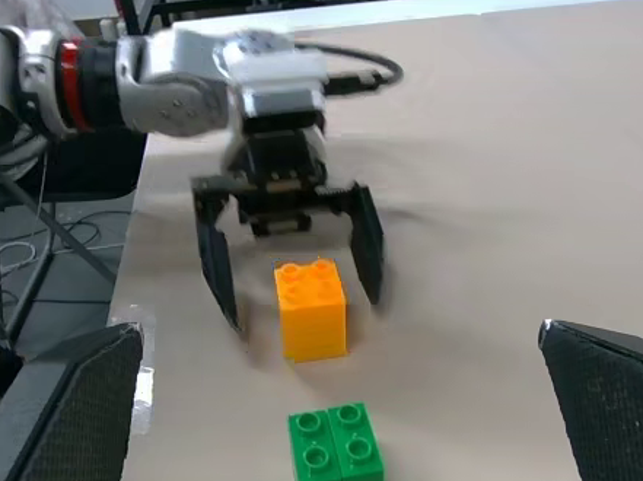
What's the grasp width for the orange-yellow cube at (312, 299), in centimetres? 2.9cm
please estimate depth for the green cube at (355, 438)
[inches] 7.9in
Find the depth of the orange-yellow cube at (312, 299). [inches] 10.4in
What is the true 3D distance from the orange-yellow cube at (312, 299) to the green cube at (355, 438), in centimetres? 7.8cm
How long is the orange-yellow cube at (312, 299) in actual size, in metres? 0.046m
